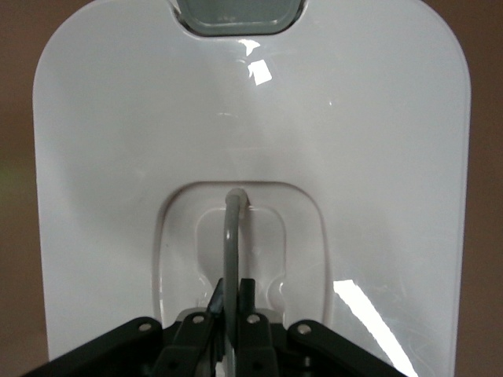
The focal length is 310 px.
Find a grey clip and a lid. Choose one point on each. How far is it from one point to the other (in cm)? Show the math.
Grey clip: pixel (236, 16), depth ≈ 14.8 cm
Lid: pixel (236, 118), depth ≈ 15.6 cm
Gap across the image ≈ 4.9 cm
Depth gap = 15.6 - 14.8 = 0.8 cm
Total distance = √(gap across the image² + depth gap²) = √(4.9² + 0.8²) = 5.0 cm
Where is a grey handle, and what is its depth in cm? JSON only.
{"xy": [230, 236], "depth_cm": 14.8}
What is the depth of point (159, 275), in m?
0.17
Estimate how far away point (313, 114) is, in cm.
15.3
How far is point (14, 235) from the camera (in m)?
0.50
